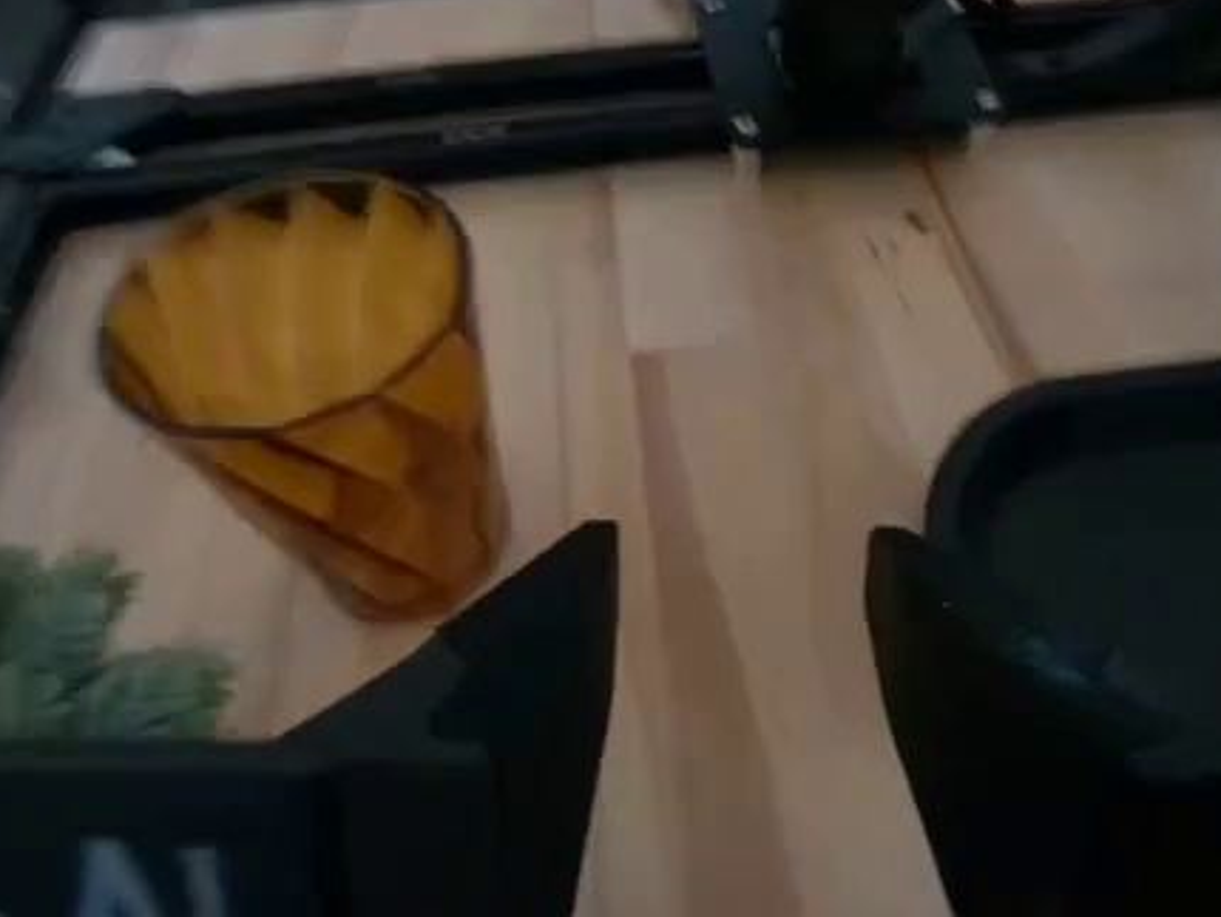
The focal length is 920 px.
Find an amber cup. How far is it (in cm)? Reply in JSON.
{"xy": [302, 449], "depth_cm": 19.6}
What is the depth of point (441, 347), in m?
0.202
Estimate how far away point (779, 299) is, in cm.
35.9
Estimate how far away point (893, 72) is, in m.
0.402
